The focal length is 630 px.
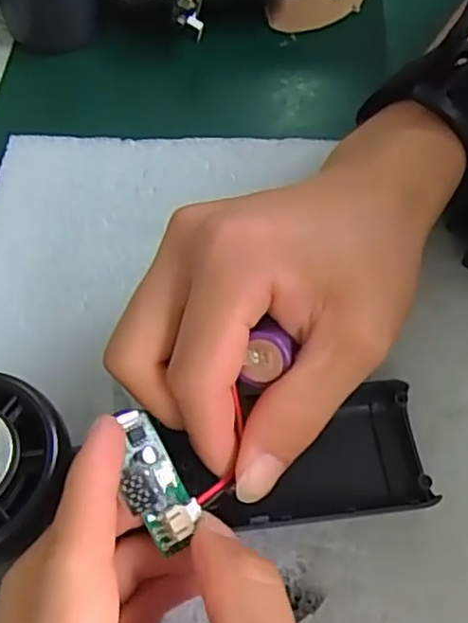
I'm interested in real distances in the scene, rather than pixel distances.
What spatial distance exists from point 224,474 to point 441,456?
0.280 ft

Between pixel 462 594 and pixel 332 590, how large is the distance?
0.135ft

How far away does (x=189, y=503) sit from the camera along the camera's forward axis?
0.18 meters

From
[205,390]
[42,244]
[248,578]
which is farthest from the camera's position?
[42,244]

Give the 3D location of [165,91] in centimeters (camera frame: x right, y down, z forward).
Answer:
(-3.9, -12.4, 35.5)

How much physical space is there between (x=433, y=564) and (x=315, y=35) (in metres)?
0.28

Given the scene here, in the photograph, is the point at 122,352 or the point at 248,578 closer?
the point at 248,578

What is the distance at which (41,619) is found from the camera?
13.0cm

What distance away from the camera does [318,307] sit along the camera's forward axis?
184mm

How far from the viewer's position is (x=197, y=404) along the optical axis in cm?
17.7

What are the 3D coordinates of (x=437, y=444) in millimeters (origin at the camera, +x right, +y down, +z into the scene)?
(73, 48, 227)

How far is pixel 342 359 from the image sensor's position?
0.18 m

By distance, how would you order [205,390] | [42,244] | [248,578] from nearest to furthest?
[248,578] → [205,390] → [42,244]

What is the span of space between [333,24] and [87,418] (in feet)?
0.84

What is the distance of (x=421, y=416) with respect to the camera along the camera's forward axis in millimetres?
232

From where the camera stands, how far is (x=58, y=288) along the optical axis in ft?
0.86

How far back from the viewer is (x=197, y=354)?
0.574ft

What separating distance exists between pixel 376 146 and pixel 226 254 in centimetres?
8.4

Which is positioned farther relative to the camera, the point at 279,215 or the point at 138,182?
the point at 138,182

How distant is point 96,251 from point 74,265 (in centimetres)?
1.1

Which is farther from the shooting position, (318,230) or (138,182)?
(138,182)

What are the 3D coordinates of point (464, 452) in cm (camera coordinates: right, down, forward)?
(8.2, 5.0, 22.5)

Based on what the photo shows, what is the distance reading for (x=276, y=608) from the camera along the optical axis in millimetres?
145
